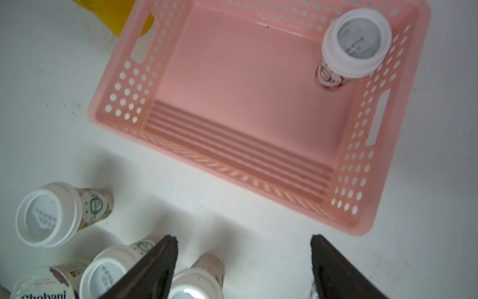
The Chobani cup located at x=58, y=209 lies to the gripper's left.
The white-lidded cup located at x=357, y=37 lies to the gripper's right.
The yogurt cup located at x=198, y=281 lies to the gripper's left.
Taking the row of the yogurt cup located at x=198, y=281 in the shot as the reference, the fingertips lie above it.
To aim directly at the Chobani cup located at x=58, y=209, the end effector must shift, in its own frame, down.
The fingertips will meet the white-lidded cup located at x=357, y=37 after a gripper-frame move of 13.8 cm right, 10.9 cm up and 17.0 cm forward.
